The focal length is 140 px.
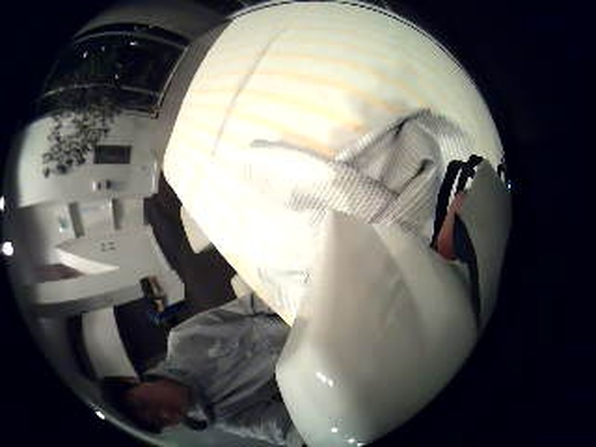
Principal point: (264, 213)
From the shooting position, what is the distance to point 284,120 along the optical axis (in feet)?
0.80

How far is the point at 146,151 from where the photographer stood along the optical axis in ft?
7.04

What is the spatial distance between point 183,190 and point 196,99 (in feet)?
1.19

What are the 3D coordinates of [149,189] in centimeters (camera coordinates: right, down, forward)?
(-251.8, -54.5, 262.4)

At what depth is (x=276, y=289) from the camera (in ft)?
0.98

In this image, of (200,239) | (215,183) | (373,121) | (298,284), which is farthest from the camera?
(200,239)

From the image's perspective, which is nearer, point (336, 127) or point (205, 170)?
point (336, 127)

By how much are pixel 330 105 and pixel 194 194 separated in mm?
455

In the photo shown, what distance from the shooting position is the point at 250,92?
0.28 metres

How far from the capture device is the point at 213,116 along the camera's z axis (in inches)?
14.50

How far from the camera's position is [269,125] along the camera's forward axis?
0.864 ft

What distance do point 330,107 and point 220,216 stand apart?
353 mm

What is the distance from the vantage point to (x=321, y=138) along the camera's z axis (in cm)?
20.6

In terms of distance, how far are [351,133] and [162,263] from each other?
11.819 feet

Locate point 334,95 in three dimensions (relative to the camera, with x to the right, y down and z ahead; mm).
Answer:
(115, -195, 179)

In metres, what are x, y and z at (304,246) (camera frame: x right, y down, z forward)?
(0.071, 0.059, 0.248)

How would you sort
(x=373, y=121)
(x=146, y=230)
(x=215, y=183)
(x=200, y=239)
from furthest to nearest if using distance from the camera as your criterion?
(x=146, y=230), (x=200, y=239), (x=215, y=183), (x=373, y=121)

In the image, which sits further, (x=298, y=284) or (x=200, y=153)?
(x=200, y=153)

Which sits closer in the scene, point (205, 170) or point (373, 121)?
point (373, 121)

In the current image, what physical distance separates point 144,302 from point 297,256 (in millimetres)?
3318

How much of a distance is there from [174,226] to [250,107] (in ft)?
8.18

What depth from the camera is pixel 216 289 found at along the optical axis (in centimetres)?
170.2

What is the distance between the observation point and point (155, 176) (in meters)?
2.54
